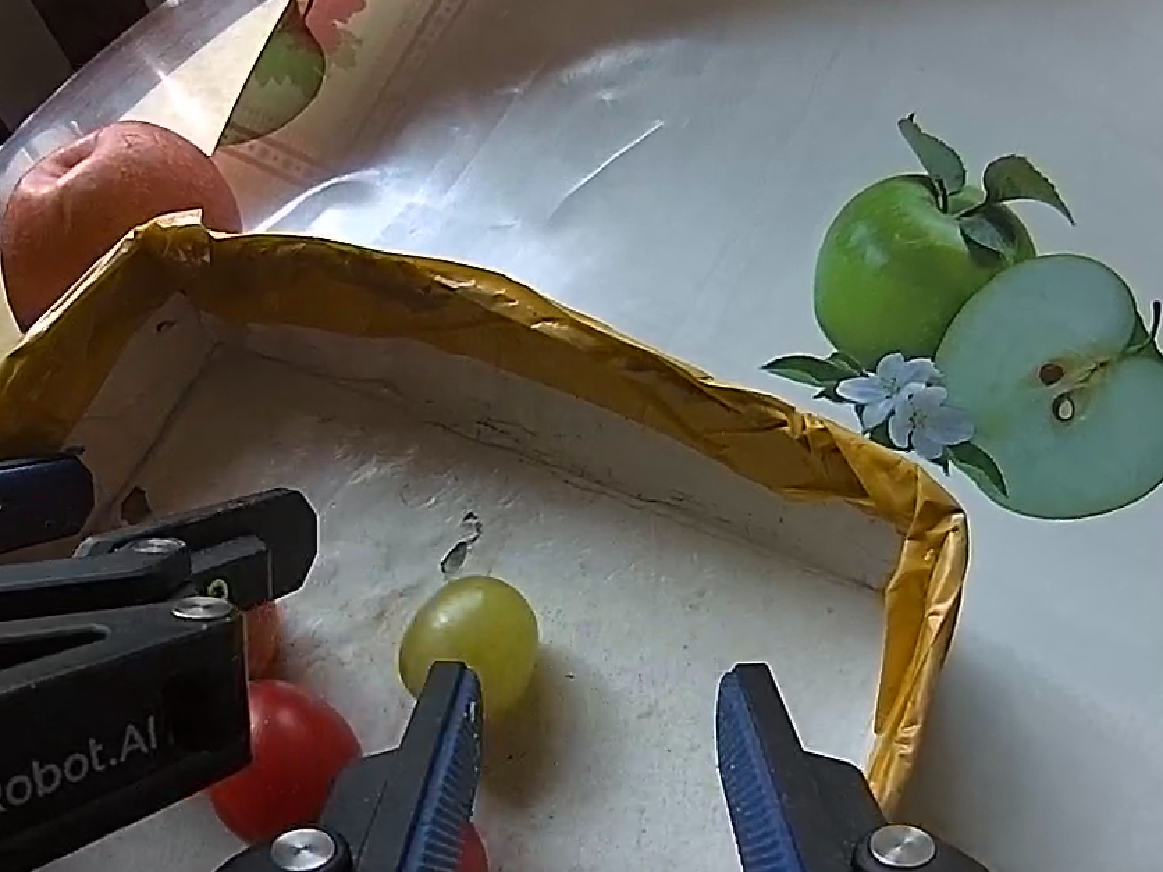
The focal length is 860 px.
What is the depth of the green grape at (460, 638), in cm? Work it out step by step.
Real size ~ 2.3 cm
Opposite edges: (409, 621), (537, 664)
Apparent size = sqrt((537 - 409)**2 + (664 - 621)**2) = 135 px
Depth = focal length * real size / apparent size = 860 * 2.3 / 135 = 14.7 cm
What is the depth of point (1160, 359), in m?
0.153
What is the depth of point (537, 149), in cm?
21.7
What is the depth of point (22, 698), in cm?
6.2
